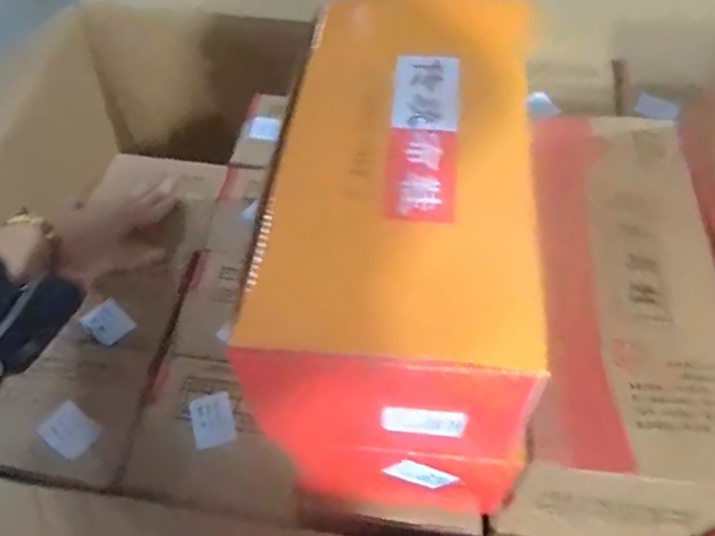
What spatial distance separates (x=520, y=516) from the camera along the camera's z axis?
43.8 cm

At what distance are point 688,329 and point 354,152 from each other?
245 millimetres

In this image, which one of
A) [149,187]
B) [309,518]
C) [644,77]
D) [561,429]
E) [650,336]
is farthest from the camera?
[644,77]

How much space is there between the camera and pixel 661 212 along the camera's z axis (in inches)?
17.59

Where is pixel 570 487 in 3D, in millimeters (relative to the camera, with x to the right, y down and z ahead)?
(128, 132, 371)

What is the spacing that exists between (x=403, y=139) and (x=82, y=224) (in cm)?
31.0

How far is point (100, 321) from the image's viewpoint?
1.648 ft

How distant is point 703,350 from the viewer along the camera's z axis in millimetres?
383

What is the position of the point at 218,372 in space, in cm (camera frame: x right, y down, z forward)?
(-11.1, 8.3, 48.0)

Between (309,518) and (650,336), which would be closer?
(650,336)

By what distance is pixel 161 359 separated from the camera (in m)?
0.497

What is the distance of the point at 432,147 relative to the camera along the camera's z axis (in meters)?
0.334

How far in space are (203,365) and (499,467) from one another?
24.5 cm

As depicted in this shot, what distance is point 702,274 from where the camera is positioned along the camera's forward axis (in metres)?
0.417

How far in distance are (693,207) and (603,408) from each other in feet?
0.605

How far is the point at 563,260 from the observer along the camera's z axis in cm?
41.0

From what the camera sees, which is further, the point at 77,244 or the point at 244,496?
the point at 77,244

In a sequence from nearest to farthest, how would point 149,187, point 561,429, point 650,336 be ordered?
point 561,429
point 650,336
point 149,187

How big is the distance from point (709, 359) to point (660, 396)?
4.5cm

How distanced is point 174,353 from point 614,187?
0.369m

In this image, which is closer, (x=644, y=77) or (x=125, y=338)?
(x=125, y=338)

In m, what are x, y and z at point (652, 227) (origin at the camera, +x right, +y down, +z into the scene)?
(0.213, -0.030, 0.441)

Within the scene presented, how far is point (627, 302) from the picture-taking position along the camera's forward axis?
1.317 ft
